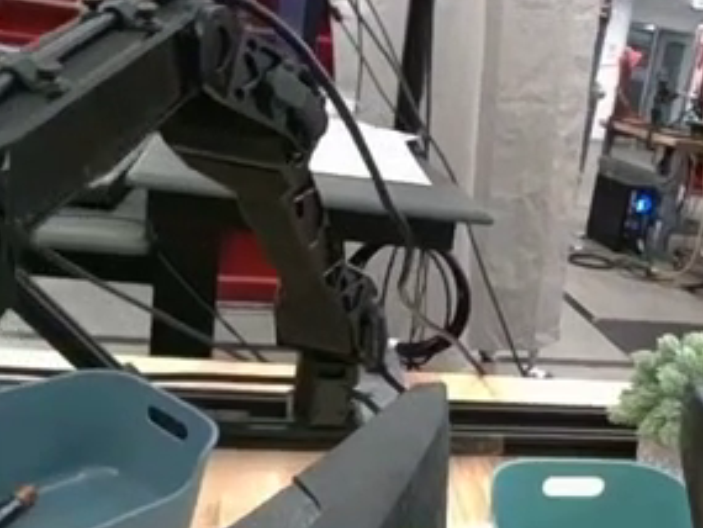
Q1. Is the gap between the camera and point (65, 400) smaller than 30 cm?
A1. no

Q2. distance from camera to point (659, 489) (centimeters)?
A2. 54.0

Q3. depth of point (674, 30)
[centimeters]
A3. 473.9

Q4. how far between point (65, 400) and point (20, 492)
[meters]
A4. 0.067

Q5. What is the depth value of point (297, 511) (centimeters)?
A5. 7.1

